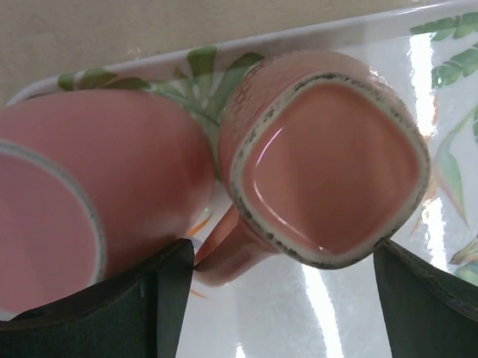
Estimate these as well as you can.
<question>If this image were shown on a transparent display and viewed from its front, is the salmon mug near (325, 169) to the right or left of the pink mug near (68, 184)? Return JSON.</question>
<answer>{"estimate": "right"}</answer>
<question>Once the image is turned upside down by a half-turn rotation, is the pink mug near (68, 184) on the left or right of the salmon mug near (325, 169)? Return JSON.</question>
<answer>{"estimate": "right"}</answer>
